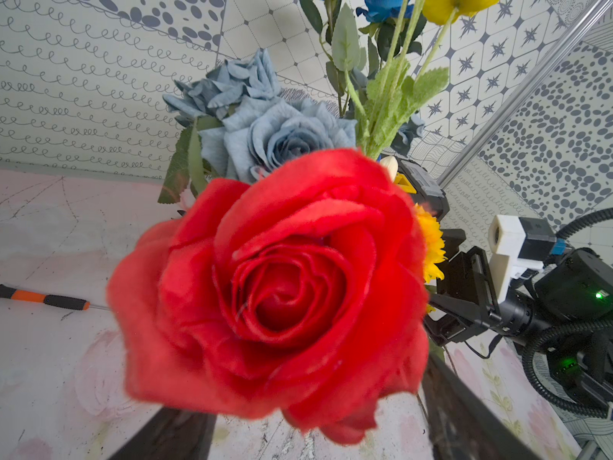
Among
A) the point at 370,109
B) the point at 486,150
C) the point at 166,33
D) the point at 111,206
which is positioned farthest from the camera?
the point at 486,150

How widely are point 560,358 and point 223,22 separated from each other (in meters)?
0.635

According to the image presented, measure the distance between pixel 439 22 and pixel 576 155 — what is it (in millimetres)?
683

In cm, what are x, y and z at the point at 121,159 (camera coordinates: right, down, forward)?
(-36.3, -13.0, 53.2)

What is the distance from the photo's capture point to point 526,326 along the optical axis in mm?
285

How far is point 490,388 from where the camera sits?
22.15 inches

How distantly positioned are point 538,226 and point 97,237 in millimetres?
595

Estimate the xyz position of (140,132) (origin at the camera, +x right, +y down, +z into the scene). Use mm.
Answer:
(-310, -173, 504)

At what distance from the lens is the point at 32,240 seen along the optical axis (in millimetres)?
402

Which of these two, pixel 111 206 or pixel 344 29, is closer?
pixel 344 29

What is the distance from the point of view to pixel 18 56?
385 mm

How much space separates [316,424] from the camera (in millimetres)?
56

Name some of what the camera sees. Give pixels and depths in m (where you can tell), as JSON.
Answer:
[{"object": "red rose", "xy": [278, 286]}, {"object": "orange-and-black screwdriver", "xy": [41, 298], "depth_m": 0.356}]

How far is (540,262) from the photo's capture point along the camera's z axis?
0.789ft

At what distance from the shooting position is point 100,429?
31.0cm

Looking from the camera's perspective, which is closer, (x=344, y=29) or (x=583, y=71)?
(x=344, y=29)

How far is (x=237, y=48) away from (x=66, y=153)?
36.1 cm

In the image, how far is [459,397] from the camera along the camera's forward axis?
70 millimetres
